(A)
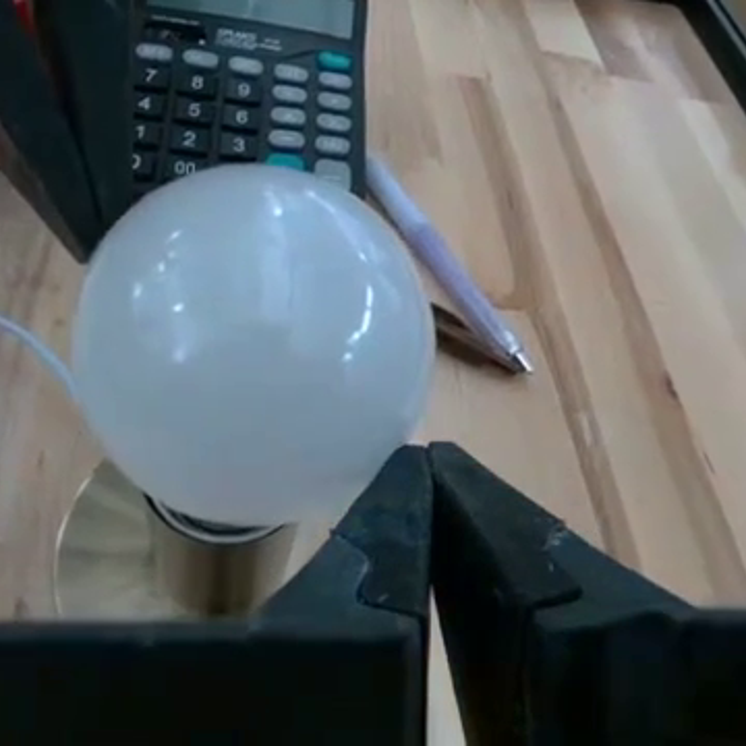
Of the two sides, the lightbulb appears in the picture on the left.
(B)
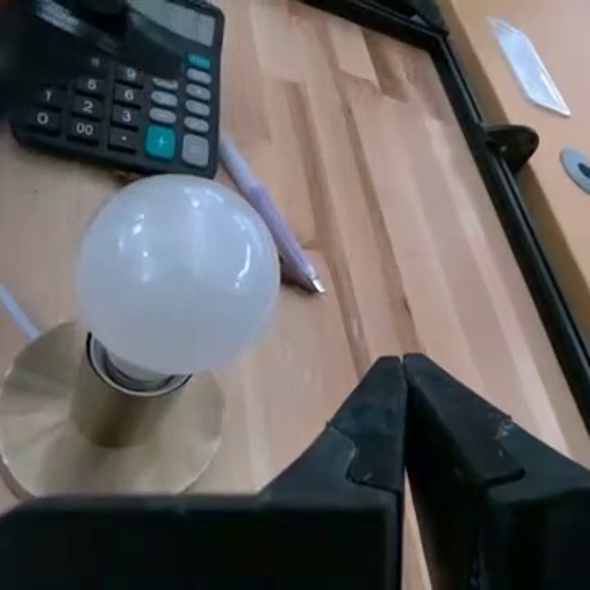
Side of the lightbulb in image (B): left.
